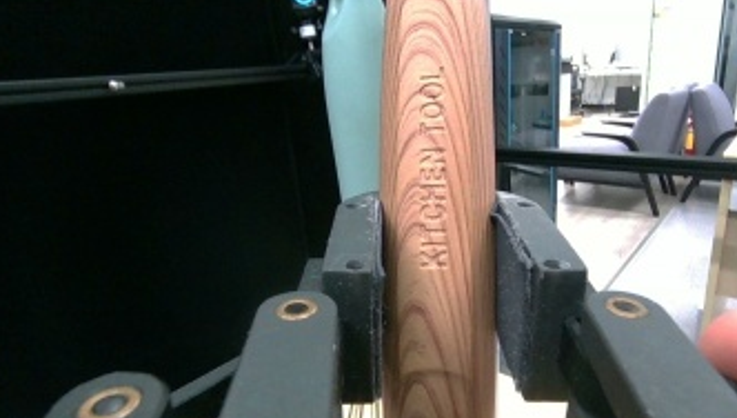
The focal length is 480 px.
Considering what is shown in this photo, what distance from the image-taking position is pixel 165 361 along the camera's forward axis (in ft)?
3.88

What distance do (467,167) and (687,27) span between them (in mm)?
4767

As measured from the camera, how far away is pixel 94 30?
3.238 feet

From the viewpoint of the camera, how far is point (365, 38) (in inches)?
5.53

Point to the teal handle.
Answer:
(354,76)

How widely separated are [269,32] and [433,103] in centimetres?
128.8

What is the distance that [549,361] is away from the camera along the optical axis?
0.252 feet

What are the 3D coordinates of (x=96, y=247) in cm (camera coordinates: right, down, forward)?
(-56.0, 8.1, 104.2)

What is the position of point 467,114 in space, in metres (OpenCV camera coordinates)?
(0.020, -0.019, 0.096)

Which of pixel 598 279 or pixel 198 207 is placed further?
pixel 598 279

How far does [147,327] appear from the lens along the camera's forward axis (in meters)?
1.14

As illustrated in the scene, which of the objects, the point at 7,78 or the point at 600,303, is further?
the point at 7,78

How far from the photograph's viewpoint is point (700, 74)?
3.84 metres

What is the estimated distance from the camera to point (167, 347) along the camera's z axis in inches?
46.54

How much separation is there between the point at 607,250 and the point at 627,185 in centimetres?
79.6

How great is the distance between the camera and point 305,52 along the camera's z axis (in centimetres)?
132.8

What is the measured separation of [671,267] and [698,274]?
12.2 centimetres

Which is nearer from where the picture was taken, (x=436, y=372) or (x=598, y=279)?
(x=436, y=372)
